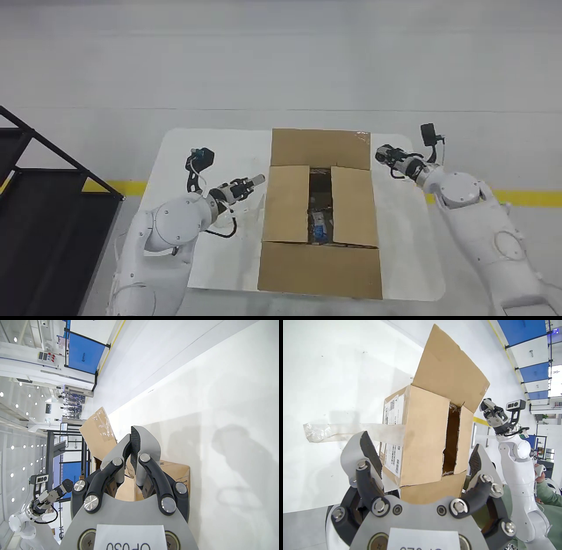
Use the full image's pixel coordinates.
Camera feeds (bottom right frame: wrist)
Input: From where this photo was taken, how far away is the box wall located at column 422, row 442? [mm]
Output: 264 millimetres
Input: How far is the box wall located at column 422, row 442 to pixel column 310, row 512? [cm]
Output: 104.7 centimetres
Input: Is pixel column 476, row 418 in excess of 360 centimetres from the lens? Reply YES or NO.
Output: NO
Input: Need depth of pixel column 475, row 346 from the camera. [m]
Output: 1.809 metres
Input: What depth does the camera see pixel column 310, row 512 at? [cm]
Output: 67.7 centimetres
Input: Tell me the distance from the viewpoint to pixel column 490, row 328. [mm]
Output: 2187 millimetres
